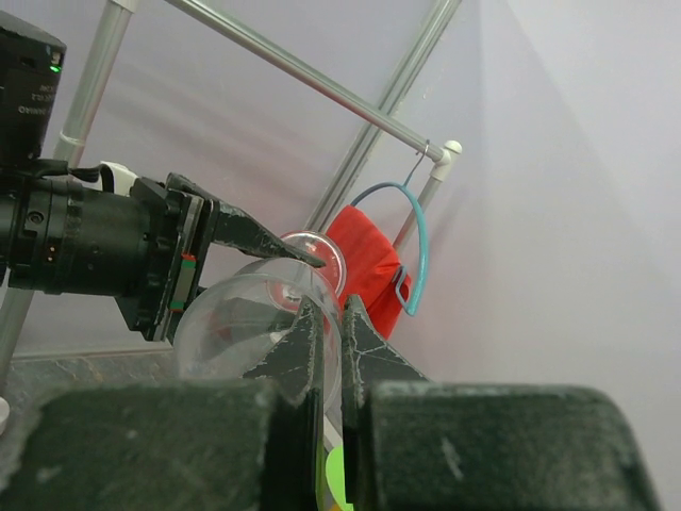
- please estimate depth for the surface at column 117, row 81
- 0.540 metres
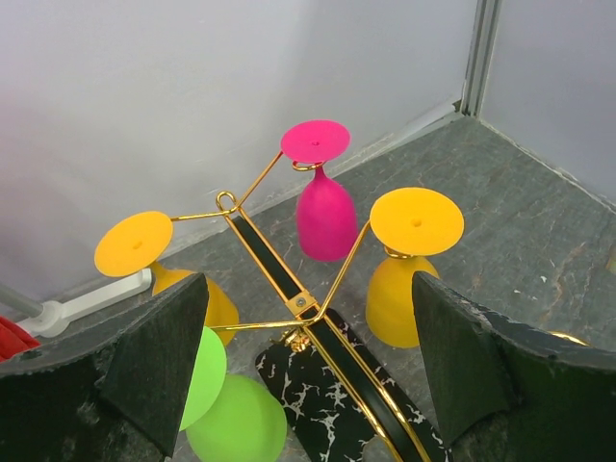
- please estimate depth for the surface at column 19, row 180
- 0.510 metres
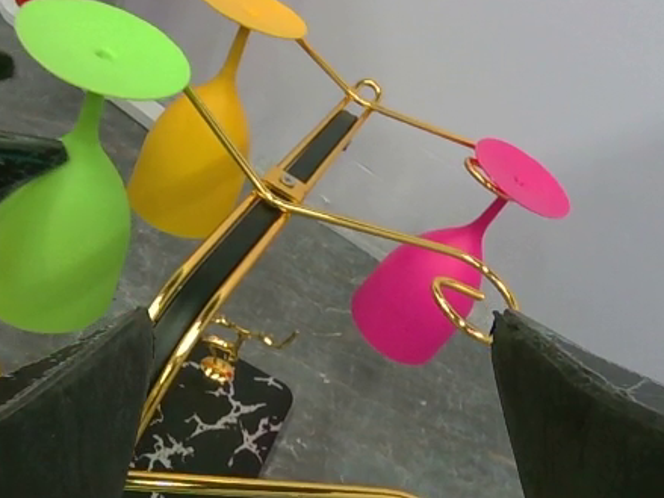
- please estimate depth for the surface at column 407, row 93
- 0.634 metres
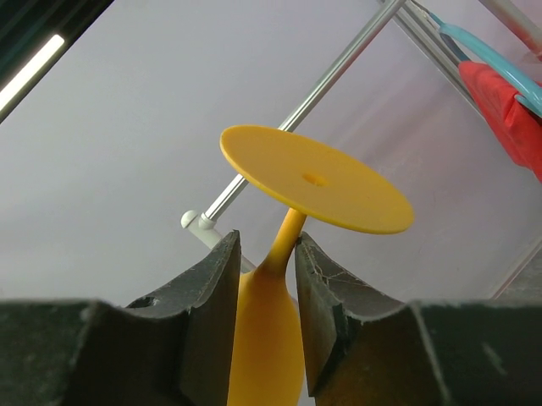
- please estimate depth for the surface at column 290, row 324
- 0.141 metres
